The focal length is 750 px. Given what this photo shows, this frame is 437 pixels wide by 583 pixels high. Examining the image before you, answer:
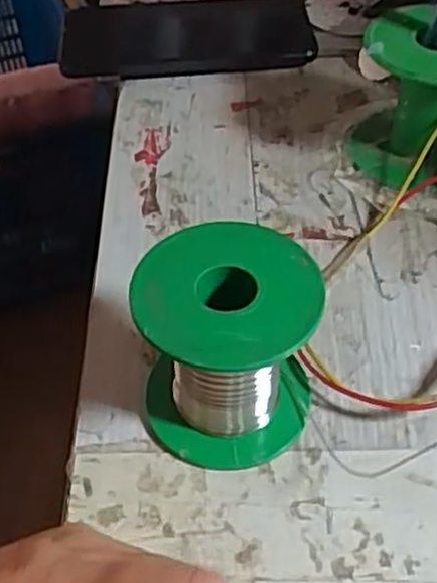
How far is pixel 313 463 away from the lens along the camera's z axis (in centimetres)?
29.6

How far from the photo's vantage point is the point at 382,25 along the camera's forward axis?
38.1 centimetres

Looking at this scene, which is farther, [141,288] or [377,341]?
[377,341]

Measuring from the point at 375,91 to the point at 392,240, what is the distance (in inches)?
5.13

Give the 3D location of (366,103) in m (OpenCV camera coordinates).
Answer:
(0.089, -0.114, 0.452)

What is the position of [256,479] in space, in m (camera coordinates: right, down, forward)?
(0.015, 0.073, 0.293)

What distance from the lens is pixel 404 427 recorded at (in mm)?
307

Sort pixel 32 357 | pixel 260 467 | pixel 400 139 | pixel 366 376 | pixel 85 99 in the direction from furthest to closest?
pixel 32 357
pixel 85 99
pixel 400 139
pixel 366 376
pixel 260 467

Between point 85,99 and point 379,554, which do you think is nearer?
point 379,554

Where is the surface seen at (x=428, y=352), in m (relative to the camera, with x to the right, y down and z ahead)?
(0.092, 0.027, 0.332)

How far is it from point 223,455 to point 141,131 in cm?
21.6

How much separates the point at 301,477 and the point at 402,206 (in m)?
0.163

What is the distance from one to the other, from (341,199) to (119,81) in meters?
0.170

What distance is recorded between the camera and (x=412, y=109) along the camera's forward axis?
0.394 metres

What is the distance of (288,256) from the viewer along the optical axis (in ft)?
0.897

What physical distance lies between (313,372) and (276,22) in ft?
1.112

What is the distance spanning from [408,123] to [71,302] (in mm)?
952

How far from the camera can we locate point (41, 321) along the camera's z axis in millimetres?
1271

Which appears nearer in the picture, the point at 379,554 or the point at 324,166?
the point at 379,554

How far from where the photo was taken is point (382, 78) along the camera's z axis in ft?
1.543

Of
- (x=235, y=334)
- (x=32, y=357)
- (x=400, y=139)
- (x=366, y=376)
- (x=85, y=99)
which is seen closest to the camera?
(x=235, y=334)

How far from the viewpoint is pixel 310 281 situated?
0.264 metres

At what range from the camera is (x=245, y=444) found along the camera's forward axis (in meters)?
0.301
